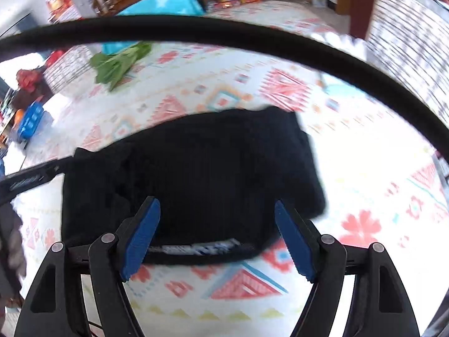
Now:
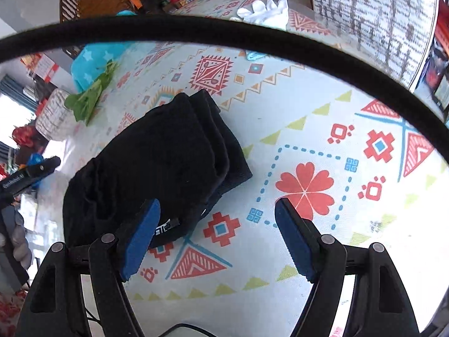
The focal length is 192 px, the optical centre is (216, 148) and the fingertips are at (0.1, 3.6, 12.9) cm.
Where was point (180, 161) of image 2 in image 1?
[257, 179]
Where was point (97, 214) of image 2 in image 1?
[130, 214]
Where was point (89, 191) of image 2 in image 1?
[121, 185]
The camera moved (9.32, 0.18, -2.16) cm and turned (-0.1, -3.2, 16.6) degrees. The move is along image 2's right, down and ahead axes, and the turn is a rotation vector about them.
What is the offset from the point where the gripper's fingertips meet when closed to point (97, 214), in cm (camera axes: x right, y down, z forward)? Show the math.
Match in image 1: (130, 214)
Lens distortion: too large to triangulate
Depth ~ 20.4 cm
Right of the camera ~ -15.5 cm
Down from the camera ~ 8.5 cm
Offset = (right, down, depth) - fingertips = (-15.5, 8.5, 20.4) - (0.1, 3.6, 12.9) = (-15.6, 4.9, 7.5) cm
If I closed now, would that point be between the fingertips? no
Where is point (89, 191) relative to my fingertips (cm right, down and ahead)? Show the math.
Match in image 1: (121, 185)
Lens distortion: too large to triangulate
Depth ~ 22.3 cm
Right of the camera ~ -18.0 cm
Down from the camera ~ 6.0 cm
Offset = (right, down, depth) - fingertips = (-18.0, 6.0, 22.3) - (0.1, 3.6, 12.9) = (-18.1, 2.4, 9.4) cm
If I closed now, would that point be between the fingertips? no
